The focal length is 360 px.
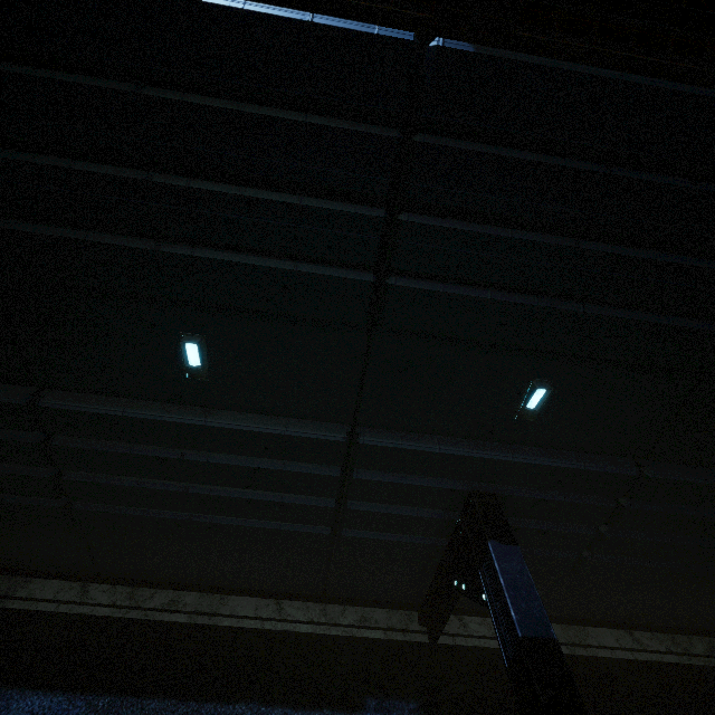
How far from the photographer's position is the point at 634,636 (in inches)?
400

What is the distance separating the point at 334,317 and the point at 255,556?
6932mm

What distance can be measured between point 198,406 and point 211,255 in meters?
3.00

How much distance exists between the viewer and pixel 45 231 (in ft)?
16.8

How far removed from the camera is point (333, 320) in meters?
5.76

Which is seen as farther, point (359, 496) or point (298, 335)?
point (359, 496)

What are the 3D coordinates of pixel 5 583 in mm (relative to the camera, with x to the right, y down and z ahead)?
(-8935, 5735, 9062)

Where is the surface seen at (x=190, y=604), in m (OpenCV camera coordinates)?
(-4.32, 6.40, 9.24)

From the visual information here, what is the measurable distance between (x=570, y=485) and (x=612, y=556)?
3106 millimetres

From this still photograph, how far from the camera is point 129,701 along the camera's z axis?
7543 millimetres

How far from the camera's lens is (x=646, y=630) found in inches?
407

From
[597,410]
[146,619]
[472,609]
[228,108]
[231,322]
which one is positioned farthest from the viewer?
[472,609]

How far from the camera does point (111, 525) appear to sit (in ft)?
26.7

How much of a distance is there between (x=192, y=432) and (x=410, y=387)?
4.23 meters

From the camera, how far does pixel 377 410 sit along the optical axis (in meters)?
6.80

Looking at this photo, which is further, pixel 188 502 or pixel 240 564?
pixel 240 564

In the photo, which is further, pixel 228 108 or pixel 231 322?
pixel 231 322

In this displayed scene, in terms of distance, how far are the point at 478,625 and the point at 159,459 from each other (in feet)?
30.9

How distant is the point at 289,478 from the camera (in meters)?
7.39

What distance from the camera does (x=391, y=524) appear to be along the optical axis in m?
8.05

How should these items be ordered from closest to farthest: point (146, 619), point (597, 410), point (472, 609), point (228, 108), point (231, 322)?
point (228, 108) < point (231, 322) < point (597, 410) < point (146, 619) < point (472, 609)

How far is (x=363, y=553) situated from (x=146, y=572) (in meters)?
5.80

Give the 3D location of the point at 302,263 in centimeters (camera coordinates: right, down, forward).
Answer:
(-83, -142, 538)
